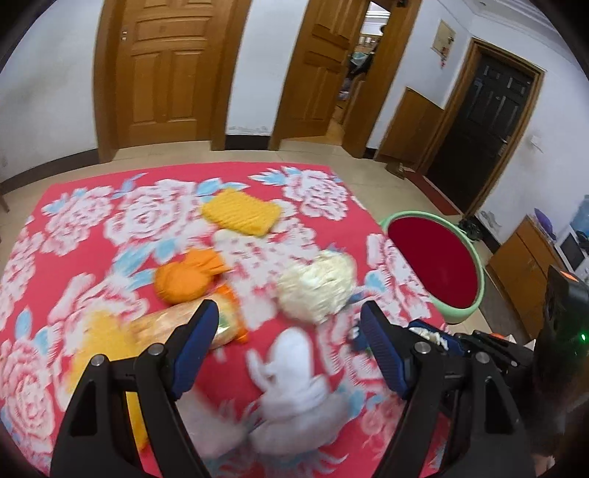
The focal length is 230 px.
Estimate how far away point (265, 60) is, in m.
1.121
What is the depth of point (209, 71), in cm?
116.8
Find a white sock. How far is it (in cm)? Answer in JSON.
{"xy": [295, 371], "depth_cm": 11.9}
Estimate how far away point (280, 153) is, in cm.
168.5
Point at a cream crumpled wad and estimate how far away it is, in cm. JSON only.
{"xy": [317, 287], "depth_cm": 15.8}
